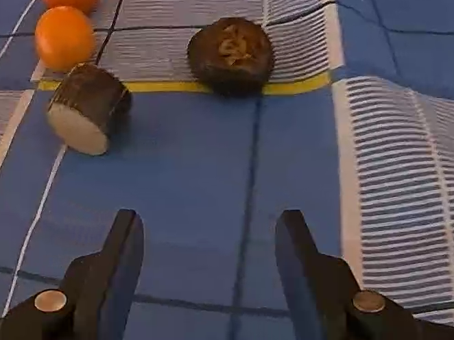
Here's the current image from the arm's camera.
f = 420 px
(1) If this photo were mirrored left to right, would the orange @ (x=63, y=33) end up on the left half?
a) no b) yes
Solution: a) no
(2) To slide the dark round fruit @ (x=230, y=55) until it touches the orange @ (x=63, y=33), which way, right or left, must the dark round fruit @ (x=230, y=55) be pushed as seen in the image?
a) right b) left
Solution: b) left
